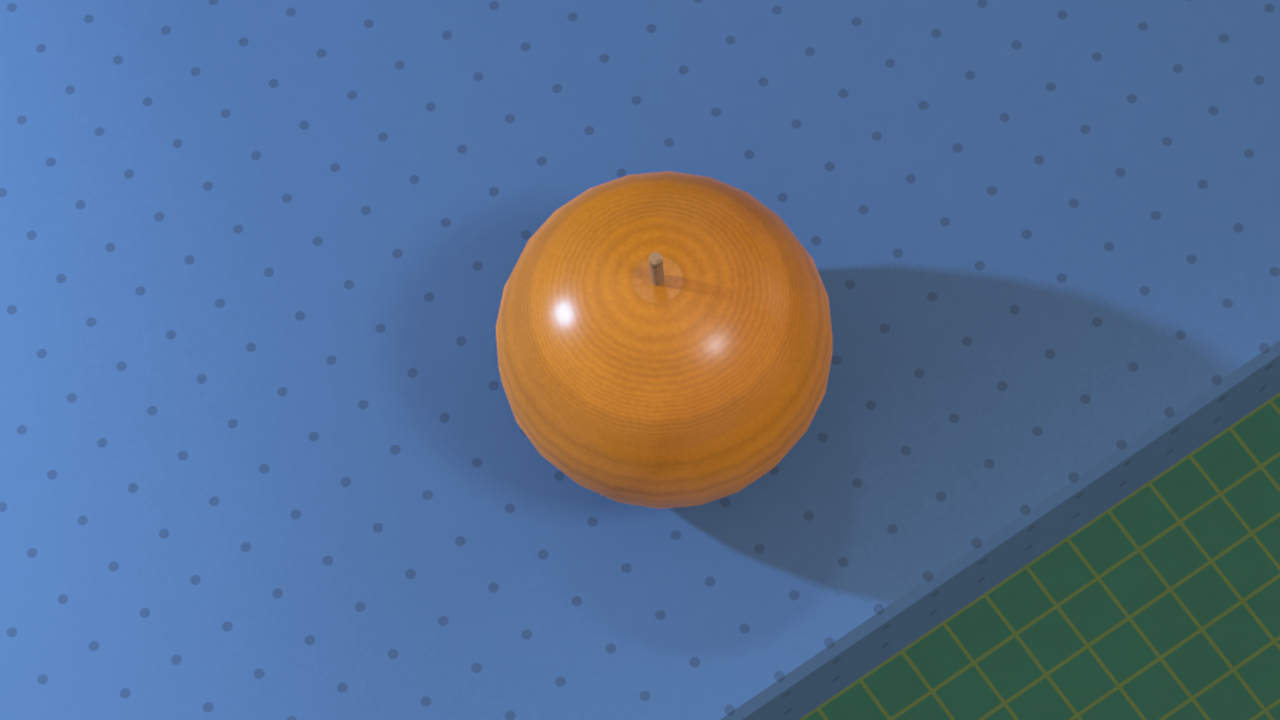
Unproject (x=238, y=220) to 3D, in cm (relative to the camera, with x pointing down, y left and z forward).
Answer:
(-2.9, 8.2, 78.9)

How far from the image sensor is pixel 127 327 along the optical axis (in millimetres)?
782

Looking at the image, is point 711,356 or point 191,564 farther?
point 191,564

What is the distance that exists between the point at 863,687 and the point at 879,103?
2.138 feet

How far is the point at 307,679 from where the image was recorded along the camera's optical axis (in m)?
0.752

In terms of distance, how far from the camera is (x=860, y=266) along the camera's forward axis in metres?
0.779

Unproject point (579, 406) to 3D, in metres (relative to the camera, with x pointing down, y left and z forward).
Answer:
(0.009, 0.011, 0.718)

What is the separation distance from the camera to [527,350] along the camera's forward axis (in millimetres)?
724

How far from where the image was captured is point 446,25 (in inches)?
31.64

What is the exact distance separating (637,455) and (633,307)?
0.028m

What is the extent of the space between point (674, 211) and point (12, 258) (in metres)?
0.150

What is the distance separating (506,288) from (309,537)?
68 mm

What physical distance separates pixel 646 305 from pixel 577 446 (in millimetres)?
31

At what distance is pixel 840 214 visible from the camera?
784mm

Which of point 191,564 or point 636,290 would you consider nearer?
point 636,290

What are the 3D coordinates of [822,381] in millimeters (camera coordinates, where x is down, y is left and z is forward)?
(4, -35, 734)

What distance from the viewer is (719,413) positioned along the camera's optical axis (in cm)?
71.6

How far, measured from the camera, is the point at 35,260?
0.788 meters

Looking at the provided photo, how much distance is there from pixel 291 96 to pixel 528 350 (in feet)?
0.346

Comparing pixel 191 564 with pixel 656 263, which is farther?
pixel 191 564

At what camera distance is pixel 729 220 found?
724 mm
